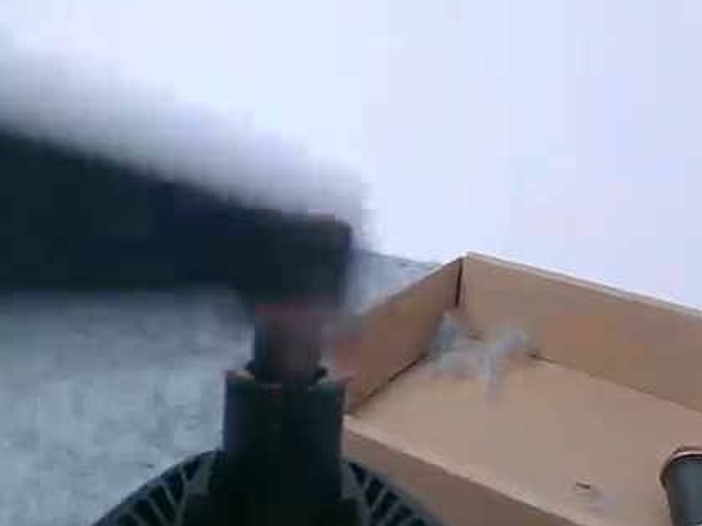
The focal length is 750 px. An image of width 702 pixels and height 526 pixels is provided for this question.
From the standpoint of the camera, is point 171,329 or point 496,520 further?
point 171,329

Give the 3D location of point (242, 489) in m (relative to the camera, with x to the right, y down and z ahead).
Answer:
(-0.016, 0.034, 0.111)

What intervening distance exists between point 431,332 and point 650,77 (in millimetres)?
175

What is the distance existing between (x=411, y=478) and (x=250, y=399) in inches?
4.59

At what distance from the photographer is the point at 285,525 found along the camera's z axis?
11.0 cm

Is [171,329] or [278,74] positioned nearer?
[171,329]

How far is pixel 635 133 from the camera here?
16.05 inches

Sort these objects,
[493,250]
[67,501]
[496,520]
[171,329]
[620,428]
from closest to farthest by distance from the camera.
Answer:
[496,520], [67,501], [620,428], [171,329], [493,250]

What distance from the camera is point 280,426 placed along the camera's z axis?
0.11m

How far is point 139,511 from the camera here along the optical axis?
0.331 feet

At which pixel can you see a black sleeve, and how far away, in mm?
(273,443), 108 mm

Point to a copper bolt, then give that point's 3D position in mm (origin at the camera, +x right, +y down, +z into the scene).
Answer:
(287, 332), at (-9, 10, 109)

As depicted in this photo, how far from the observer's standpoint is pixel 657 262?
0.42 metres

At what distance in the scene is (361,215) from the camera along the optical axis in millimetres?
499

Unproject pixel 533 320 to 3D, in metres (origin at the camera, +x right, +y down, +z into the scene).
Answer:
(0.082, 0.026, 0.342)

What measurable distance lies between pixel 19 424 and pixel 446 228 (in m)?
0.28

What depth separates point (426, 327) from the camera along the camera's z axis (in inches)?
13.66

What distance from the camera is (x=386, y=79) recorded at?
465 millimetres

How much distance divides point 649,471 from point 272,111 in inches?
13.23
